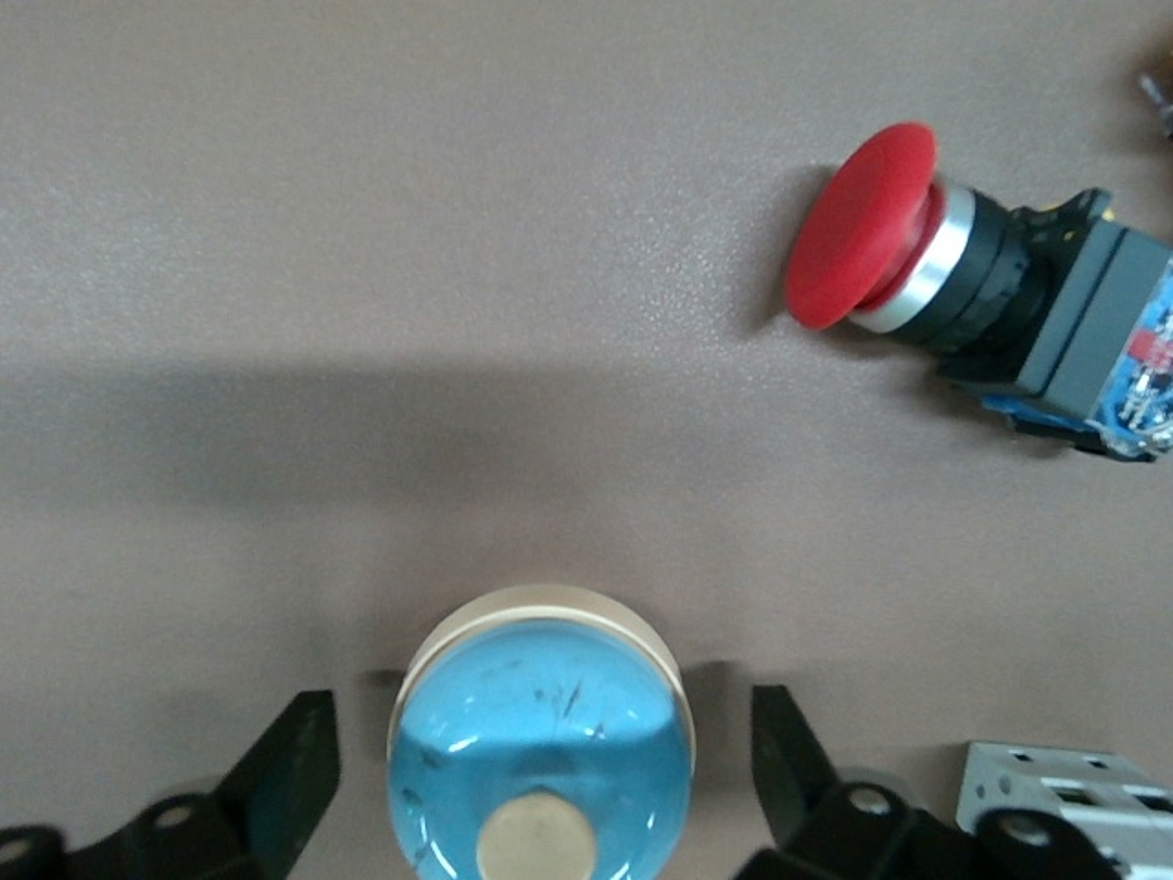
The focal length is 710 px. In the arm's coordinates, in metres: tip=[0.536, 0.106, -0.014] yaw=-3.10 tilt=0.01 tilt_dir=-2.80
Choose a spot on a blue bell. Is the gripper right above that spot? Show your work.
Blue bell: at (545, 730)
Where the gripper would land: (543, 701)
Error right in the picture: about 0.003 m
Error up in the picture: about 0.015 m, after correcting for the viewing angle (in raw pixels, the point is below the landing spot)
Picture right, in the arm's axes = (cos(yaw), sin(yaw)) = (cos(-3.10), sin(-3.10)) = (-0.999, -0.042)
Picture up, in the arm's axes = (-sin(yaw), cos(yaw)) = (0.042, -0.999)
Move = error right * picture right + error up * picture up = 0.003 * (-0.999, -0.042) + 0.015 * (0.042, -0.999) = (-0.002, -0.015) m
Target = tip + move = (0.536, 0.106) + (-0.002, -0.015) = (0.534, 0.091) m
Length of the move = sqrt((-0.002)^2 + (-0.015)^2) = 0.015 m
Lined up (within 0.02 m)? 0.015 < 0.02, so yes
